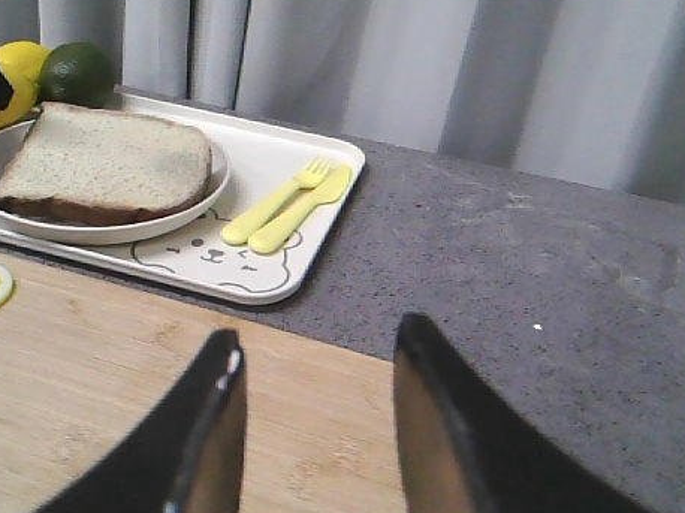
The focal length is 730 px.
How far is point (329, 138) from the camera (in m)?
0.699
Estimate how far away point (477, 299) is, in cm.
51.6
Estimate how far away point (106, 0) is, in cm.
81.1
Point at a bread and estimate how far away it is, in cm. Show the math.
Position in the image: (88, 166)
Edges: (15, 156), (208, 183)
Apparent size = √((208 − 15)² + (183 − 156)²) = 195 px
Physical size ≈ 13.8 cm
Distance = focal length × physical size / apparent size = 730 × 13.8 / 195 = 51.7 cm
